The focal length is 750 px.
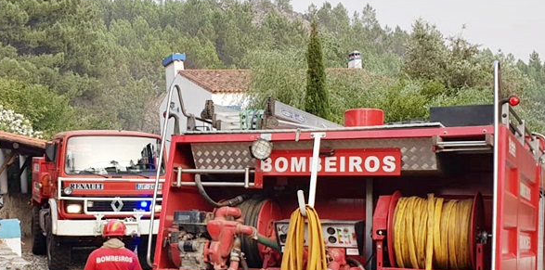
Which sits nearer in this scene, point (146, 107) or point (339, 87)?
point (339, 87)

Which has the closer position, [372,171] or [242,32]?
[372,171]

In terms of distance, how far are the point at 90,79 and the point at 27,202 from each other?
18.9m

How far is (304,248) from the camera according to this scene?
506 centimetres

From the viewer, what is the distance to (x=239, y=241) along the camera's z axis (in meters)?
5.51

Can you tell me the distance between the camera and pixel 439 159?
5275 millimetres

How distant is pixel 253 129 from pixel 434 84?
20697mm

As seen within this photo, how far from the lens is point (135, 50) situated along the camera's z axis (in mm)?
64011

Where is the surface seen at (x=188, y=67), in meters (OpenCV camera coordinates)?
(-6.26, -5.01, 55.36)

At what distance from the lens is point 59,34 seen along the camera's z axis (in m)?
38.2

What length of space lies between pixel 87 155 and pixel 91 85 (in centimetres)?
2769

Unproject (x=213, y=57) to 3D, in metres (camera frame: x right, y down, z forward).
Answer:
(-4.49, -5.86, 56.54)

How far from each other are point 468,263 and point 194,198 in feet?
7.08

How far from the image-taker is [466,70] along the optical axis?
30.7 metres

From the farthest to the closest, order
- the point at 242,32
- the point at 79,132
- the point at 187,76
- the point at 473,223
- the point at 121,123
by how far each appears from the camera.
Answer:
1. the point at 242,32
2. the point at 121,123
3. the point at 187,76
4. the point at 79,132
5. the point at 473,223

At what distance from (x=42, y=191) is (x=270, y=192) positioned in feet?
30.0

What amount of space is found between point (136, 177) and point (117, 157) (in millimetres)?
535

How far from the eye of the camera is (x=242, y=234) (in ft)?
18.2

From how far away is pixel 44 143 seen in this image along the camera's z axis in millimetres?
18823

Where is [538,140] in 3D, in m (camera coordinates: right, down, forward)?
(2.30, 0.06, 6.84)

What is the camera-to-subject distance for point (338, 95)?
26216mm

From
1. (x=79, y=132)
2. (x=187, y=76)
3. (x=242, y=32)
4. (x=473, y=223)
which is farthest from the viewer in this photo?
(x=242, y=32)

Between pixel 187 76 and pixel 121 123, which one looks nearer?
pixel 187 76
